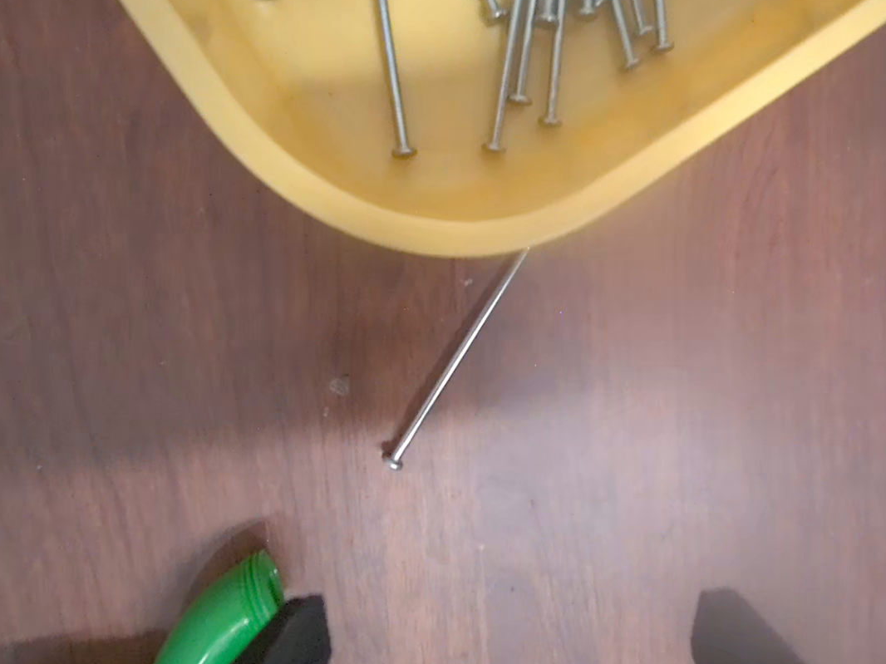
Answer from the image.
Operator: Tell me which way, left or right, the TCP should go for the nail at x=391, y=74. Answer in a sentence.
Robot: To bring the tool in line with the nail at x=391, y=74, nudge it left.
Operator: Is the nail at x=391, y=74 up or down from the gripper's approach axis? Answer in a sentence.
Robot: In the gripper's frame, pointing straight at the nail at x=391, y=74 requires the gripper to move up.
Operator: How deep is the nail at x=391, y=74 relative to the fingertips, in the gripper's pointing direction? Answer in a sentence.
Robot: Counting only the direction the gripper points, the nail at x=391, y=74 is ahead of the jaw tips by 3.8 in.
